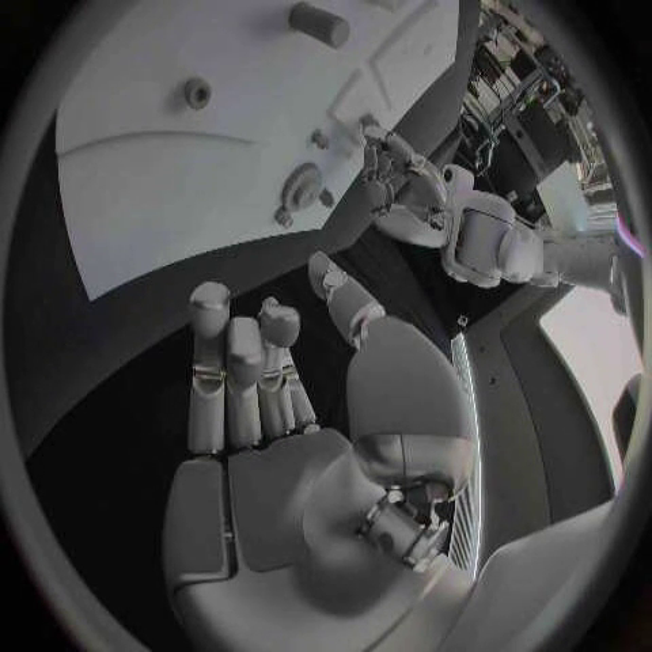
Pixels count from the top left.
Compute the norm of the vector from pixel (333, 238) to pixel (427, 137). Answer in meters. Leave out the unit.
0.374
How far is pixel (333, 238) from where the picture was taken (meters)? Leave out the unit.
0.518
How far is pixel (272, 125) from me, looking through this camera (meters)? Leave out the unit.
0.116
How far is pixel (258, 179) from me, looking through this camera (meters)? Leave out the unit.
0.159
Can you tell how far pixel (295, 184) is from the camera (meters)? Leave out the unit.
0.189
